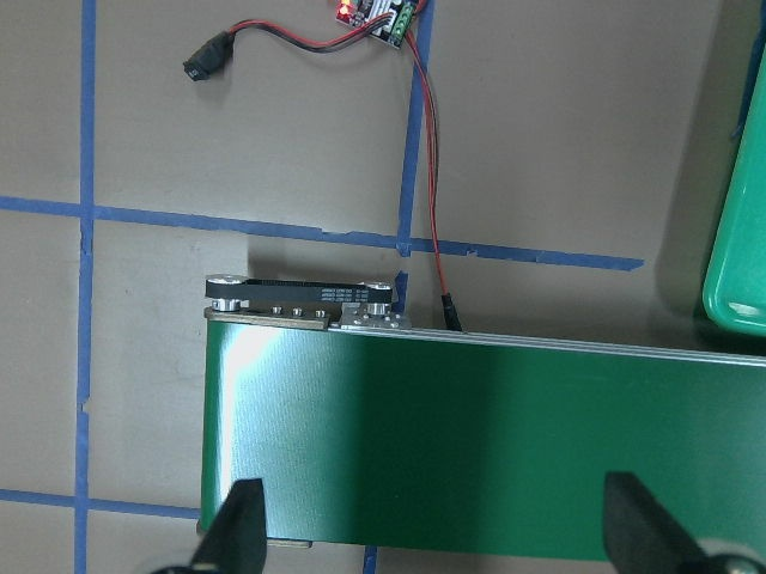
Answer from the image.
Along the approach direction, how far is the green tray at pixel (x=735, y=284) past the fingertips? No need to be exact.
About 269 mm.

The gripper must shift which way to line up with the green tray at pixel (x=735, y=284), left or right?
Right.

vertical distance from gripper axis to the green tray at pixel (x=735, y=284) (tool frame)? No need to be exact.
Up 31 mm.

